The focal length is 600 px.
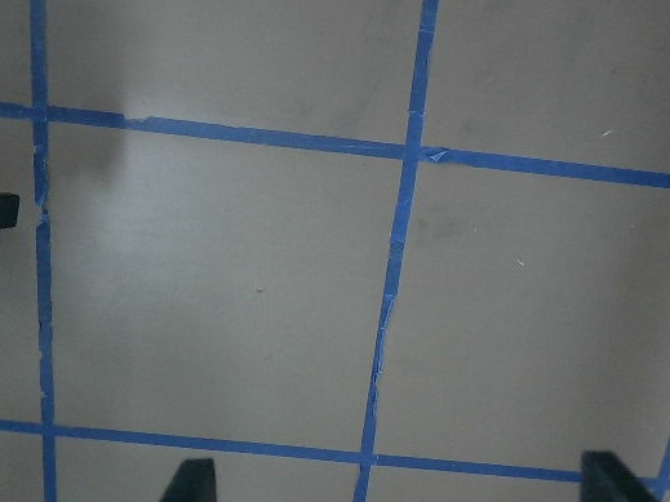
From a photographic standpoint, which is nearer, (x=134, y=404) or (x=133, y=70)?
(x=133, y=70)

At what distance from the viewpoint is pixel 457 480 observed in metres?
0.466

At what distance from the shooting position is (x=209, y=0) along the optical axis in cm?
37.1

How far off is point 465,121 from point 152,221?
21.9cm

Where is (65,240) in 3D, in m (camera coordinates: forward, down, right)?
(0.415, -0.007, -0.185)

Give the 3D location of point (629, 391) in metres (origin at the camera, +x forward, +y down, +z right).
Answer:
(0.443, 0.106, 0.221)

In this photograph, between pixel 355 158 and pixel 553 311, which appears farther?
pixel 553 311

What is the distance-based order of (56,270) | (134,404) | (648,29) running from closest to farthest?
(648,29), (56,270), (134,404)

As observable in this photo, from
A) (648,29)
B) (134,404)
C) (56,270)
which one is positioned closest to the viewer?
(648,29)

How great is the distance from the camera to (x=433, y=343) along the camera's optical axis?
1.424ft

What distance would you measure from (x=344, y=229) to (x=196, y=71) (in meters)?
0.139

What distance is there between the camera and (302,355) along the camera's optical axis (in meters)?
0.438

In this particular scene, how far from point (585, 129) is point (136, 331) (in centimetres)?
33.9

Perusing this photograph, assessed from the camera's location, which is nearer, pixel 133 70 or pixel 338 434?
pixel 133 70

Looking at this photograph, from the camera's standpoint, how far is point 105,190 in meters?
0.405

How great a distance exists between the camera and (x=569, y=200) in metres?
0.403

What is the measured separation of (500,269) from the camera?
0.418 m

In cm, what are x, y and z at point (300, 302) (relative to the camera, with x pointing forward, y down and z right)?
(42.6, 3.7, -2.5)

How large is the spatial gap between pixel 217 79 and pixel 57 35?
0.334ft

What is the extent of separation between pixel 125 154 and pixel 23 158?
67 mm

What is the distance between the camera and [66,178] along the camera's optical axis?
40.3 centimetres

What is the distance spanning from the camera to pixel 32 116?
39.1 centimetres

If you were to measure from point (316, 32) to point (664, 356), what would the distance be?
0.338 meters
